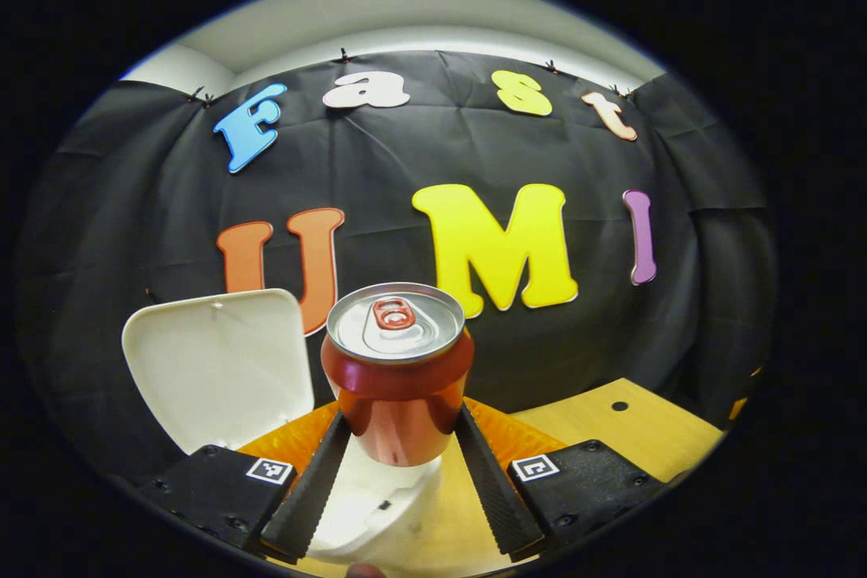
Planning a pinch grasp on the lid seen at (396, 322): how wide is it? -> Around 2.0 inches
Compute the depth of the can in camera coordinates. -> Around 3.1 inches
